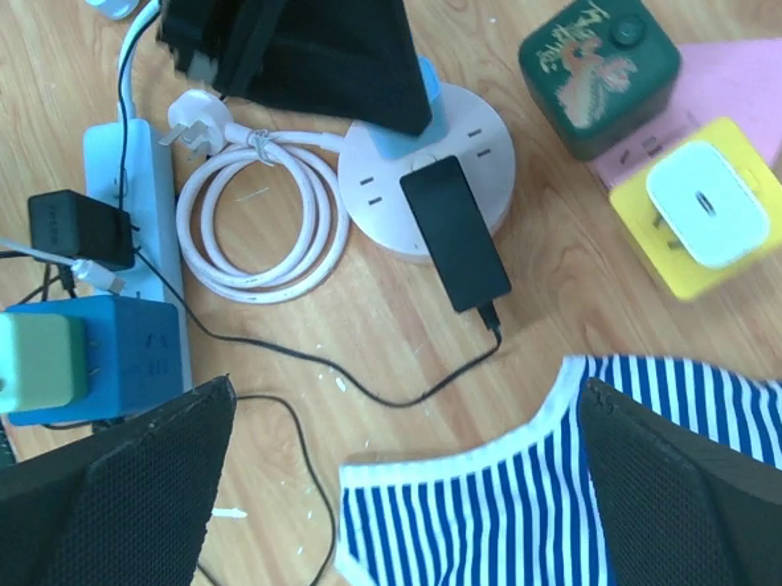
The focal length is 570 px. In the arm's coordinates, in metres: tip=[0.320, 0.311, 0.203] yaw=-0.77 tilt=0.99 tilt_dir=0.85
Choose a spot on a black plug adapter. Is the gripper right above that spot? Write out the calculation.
Black plug adapter: pixel (81, 228)
Spot straight below the gripper: (444, 385)
Error right in the image ≈ -0.182 m
Error up in the image ≈ 0.080 m
Image right, in the arm's axes = (cos(yaw), sin(yaw)) = (cos(-0.77), sin(-0.77)) = (0.718, -0.696)
Image up, in the arm's axes = (-sin(yaw), cos(yaw)) = (0.696, 0.718)
Move = error right * image right + error up * image up = -0.182 * (0.718, -0.696) + 0.080 * (0.696, 0.718) = (-0.075, 0.184) m
Goal = tip + move = (0.320, 0.311) + (-0.075, 0.184) = (0.245, 0.495) m
Distance to move = sqrt((-0.075)^2 + 0.184^2) = 0.199 m
Lined up (within 0.02 m)? 0.199 >= 0.02, so no
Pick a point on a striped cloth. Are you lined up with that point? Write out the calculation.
Striped cloth: pixel (470, 554)
Spot straight below the gripper: (444, 385)
Error right in the image ≈ 0.015 m
Error up in the image ≈ -0.093 m
Image right, in the arm's axes = (cos(yaw), sin(yaw)) = (cos(-0.77), sin(-0.77)) = (0.718, -0.696)
Image up, in the arm's axes = (-sin(yaw), cos(yaw)) = (0.696, 0.718)
Move = error right * image right + error up * image up = 0.015 * (0.718, -0.696) + (-0.093) * (0.696, 0.718) = (-0.054, -0.077) m
Goal = tip + move = (0.320, 0.311) + (-0.054, -0.077) = (0.266, 0.234) m
Distance to move = sqrt((-0.054)^2 + (-0.077)^2) = 0.094 m
Lined up (within 0.02 m)? 0.094 >= 0.02, so no
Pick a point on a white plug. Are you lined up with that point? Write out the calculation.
White plug: pixel (197, 111)
Spot straight below the gripper: (444, 385)
Error right in the image ≈ -0.140 m
Error up in the image ≈ 0.157 m
Image right, in the arm's axes = (cos(yaw), sin(yaw)) = (cos(-0.77), sin(-0.77)) = (0.718, -0.696)
Image up, in the arm's axes = (-sin(yaw), cos(yaw)) = (0.696, 0.718)
Move = error right * image right + error up * image up = -0.140 * (0.718, -0.696) + 0.157 * (0.696, 0.718) = (0.009, 0.210) m
Goal = tip + move = (0.320, 0.311) + (0.009, 0.210) = (0.329, 0.521) m
Distance to move = sqrt(0.009^2 + 0.210^2) = 0.210 m
Lined up (within 0.02 m)? 0.210 >= 0.02, so no
